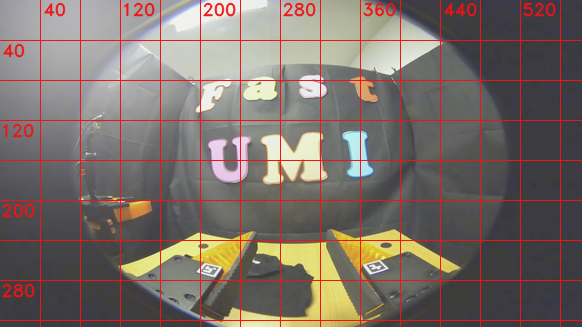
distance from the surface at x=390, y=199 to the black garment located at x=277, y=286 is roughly 32.5 inches
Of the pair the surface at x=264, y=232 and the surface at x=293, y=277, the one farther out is the surface at x=264, y=232.
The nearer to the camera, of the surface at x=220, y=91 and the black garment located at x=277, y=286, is the black garment located at x=277, y=286.
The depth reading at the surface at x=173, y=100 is 28.9 inches.
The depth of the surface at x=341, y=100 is 31.7 inches.
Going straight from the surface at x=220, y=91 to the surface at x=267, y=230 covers 44.2 inches.
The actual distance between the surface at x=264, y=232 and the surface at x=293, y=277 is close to 18.9 inches.
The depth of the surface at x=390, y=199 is 29.9 inches.
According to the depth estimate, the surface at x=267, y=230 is 32.4 inches from the camera.
